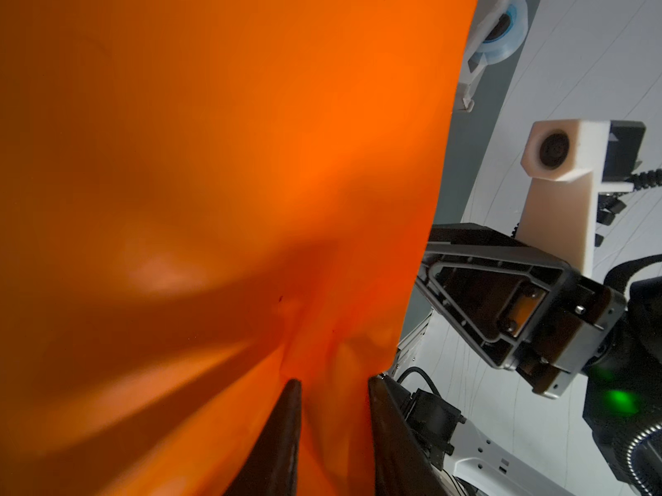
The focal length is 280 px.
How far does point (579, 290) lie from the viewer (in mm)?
155

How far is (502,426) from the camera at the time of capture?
2.239 ft

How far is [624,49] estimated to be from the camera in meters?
0.451

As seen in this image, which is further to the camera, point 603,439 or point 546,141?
point 603,439

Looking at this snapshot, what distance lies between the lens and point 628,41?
1.468 feet

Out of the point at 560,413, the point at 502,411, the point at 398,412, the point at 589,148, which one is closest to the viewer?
the point at 398,412

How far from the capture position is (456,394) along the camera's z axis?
735 millimetres

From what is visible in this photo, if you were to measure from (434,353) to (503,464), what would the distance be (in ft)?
1.171

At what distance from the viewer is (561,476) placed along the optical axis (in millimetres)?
625

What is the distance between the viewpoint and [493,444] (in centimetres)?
41.3

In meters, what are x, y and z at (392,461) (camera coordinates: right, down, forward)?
(0.014, 0.045, 0.064)

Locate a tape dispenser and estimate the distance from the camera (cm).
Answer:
[495, 38], 24.2 cm

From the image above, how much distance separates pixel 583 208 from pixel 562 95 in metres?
0.526

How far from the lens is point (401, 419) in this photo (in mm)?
75

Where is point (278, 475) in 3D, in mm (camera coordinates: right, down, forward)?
(-11, 46, 61)

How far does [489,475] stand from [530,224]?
0.390 m

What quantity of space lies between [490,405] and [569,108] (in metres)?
0.641

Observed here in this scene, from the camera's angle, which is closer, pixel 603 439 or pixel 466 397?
pixel 603 439
